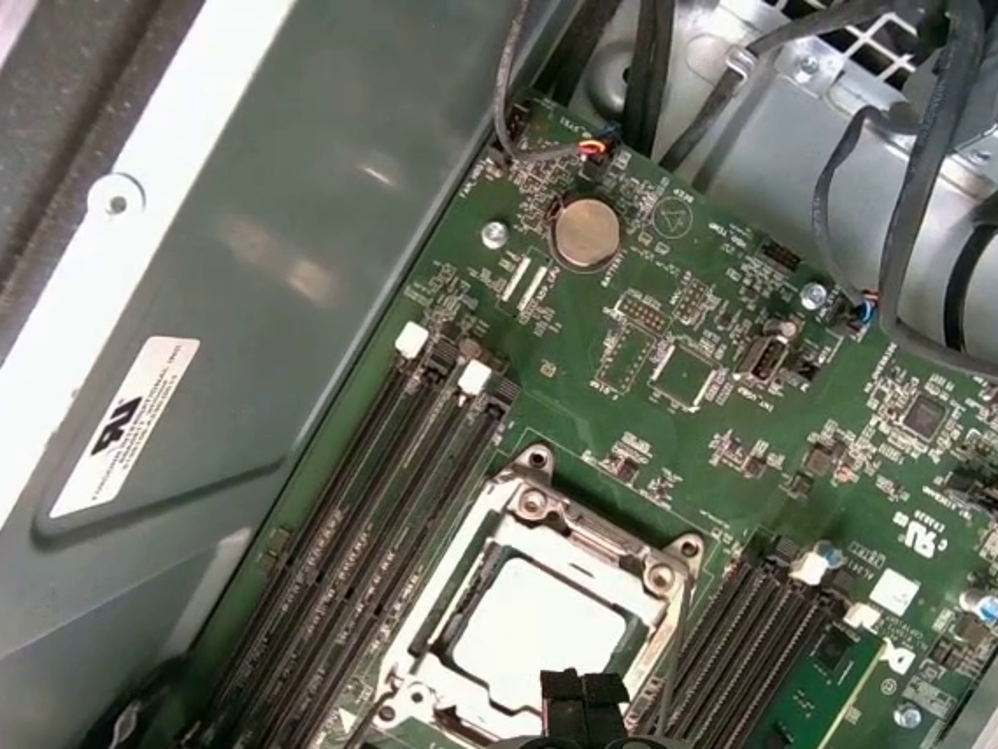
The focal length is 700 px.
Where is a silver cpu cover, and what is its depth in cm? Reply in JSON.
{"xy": [537, 586], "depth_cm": 21.0}
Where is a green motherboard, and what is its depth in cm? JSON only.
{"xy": [702, 393], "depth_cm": 21.7}
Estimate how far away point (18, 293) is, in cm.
6.3
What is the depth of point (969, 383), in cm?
22.1
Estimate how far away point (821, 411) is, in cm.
21.9
